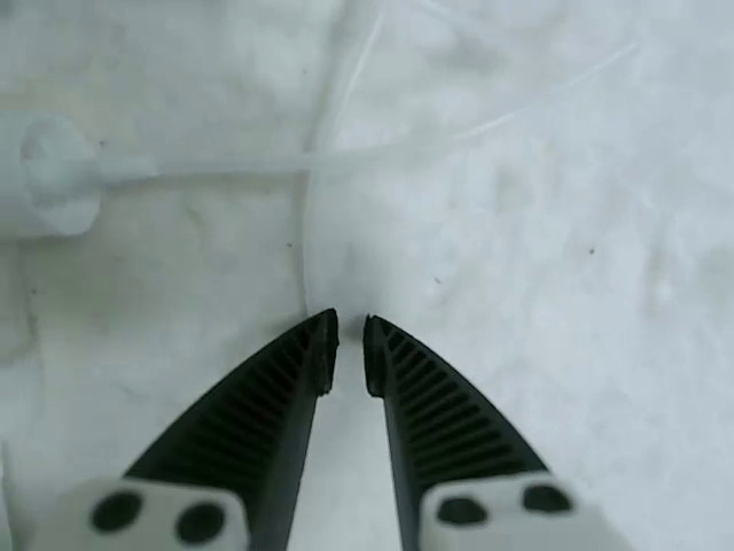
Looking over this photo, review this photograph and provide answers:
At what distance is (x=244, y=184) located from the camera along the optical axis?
0.119 m

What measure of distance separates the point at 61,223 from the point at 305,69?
6.2 cm

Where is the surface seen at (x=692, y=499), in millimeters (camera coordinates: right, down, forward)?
(95, 68, 156)

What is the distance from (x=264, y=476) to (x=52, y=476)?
97 mm

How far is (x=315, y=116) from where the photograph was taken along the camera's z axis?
0.377 feet

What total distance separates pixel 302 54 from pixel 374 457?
106 millimetres

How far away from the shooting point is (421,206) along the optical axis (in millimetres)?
123

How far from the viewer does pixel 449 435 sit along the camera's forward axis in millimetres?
92

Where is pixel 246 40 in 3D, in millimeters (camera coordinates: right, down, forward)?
(-28, -50, 109)

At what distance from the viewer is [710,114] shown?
0.119 metres

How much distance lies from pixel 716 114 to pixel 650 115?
0.016 metres

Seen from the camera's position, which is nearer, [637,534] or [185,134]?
[185,134]

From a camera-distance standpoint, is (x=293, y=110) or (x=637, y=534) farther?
(x=637, y=534)

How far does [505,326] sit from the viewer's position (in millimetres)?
135

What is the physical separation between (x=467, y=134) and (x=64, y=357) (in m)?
0.114

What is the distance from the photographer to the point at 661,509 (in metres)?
0.157

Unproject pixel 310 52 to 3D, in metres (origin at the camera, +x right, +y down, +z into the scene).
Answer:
(-0.015, -0.048, 0.111)

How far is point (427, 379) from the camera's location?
0.106m

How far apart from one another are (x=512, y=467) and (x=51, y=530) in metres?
0.067

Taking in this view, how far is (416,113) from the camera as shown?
0.115 metres
